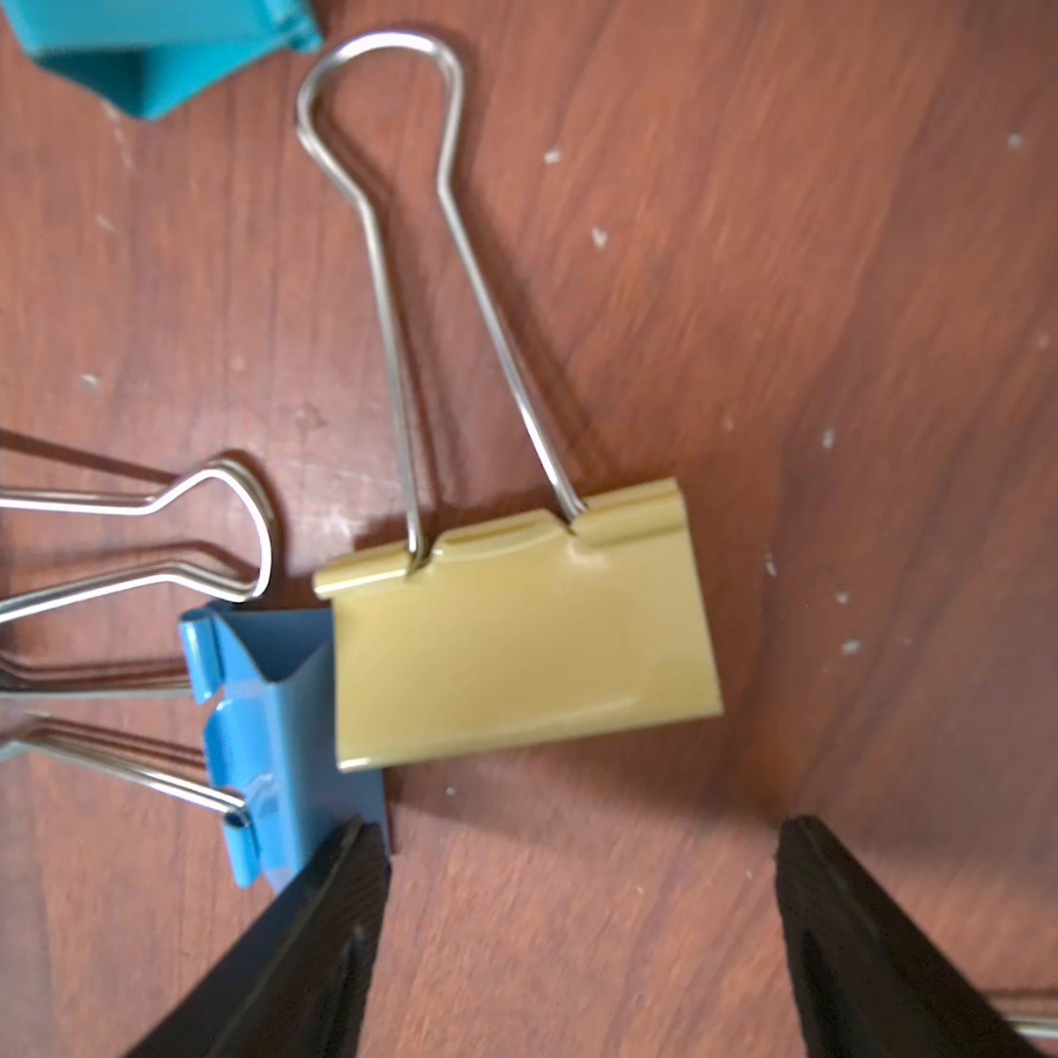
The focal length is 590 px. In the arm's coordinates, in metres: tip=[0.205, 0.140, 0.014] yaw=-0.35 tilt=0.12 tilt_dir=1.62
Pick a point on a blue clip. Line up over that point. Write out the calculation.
Blue clip: at (262, 655)
Where the gripper would land: (592, 814)
Offset right in the picture: about -0.046 m
Offset up in the picture: about 0.035 m
Picture right, in the arm's axes = (cos(yaw), sin(yaw)) = (cos(-0.35), sin(-0.35)) = (0.939, -0.343)
Picture up, in the arm's axes = (-sin(yaw), cos(yaw)) = (0.343, 0.939)
Move = offset right * picture right + offset up * picture up = -0.046 * (0.939, -0.343) + 0.035 * (0.343, 0.939) = (-0.031, 0.049) m
New position = tip + move = (0.205, 0.140) + (-0.031, 0.049) = (0.174, 0.189) m
Distance to move = sqrt((-0.031)^2 + 0.049^2) = 0.058 m
Lined up before moving (within 0.02 m)? 0.058 >= 0.02, so no
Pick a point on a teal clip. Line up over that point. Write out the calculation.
Teal clip: at (138, 71)
Where the gripper would land: (592, 814)
Offset right in the picture: about -0.052 m
Offset up in the picture: about 0.101 m
Picture right, in the arm's axes = (cos(yaw), sin(yaw)) = (cos(-0.35), sin(-0.35)) = (0.939, -0.343)
Picture up, in the arm's axes = (-sin(yaw), cos(yaw)) = (0.343, 0.939)
Move = offset right * picture right + offset up * picture up = -0.052 * (0.939, -0.343) + 0.101 * (0.343, 0.939) = (-0.014, 0.113) m
New position = tip + move = (0.205, 0.140) + (-0.014, 0.113) = (0.191, 0.253) m
Distance to move = sqrt((-0.014)^2 + 0.113^2) = 0.114 m
Lined up before moving (within 0.02 m)? 0.114 >= 0.02, so no
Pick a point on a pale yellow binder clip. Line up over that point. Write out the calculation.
Pale yellow binder clip: at (515, 633)
Where the gripper would land: (592, 814)
Offset right in the picture: about -0.010 m
Offset up in the picture: about 0.041 m
Picture right, in the arm's axes = (cos(yaw), sin(yaw)) = (cos(-0.35), sin(-0.35)) = (0.939, -0.343)
Picture up, in the arm's axes = (-sin(yaw), cos(yaw)) = (0.343, 0.939)
Move = offset right * picture right + offset up * picture up = -0.010 * (0.939, -0.343) + 0.041 * (0.343, 0.939) = (0.005, 0.042) m
New position = tip + move = (0.205, 0.140) + (0.005, 0.042) = (0.210, 0.182) m
Distance to move = sqrt(0.005^2 + 0.042^2) = 0.042 m
Lined up before moving (within 0.02 m)? 0.042 >= 0.02, so no
